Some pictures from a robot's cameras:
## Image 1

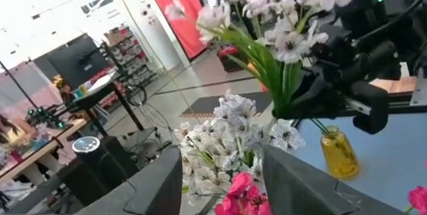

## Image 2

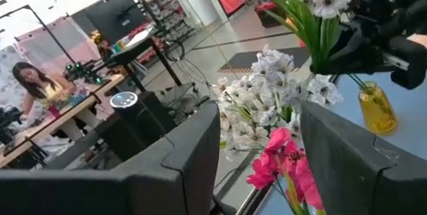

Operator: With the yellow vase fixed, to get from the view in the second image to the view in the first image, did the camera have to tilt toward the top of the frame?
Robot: Yes
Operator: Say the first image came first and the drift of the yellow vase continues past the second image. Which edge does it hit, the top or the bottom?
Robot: The top
